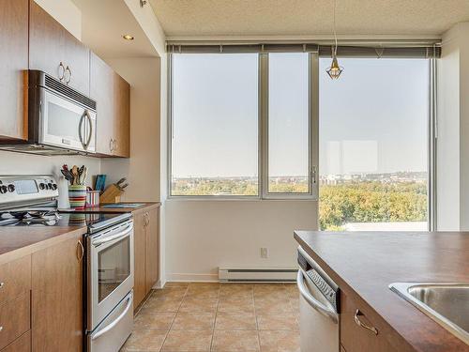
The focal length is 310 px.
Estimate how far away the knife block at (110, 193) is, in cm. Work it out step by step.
Edge pixels: (101, 193), (123, 193)
Physical size ~ 22.2 cm
Apparent size = 123 - 101 = 22 px
Depth = focal length * physical size / apparent size = 310 * 22.2 / 22 = 312.8 cm
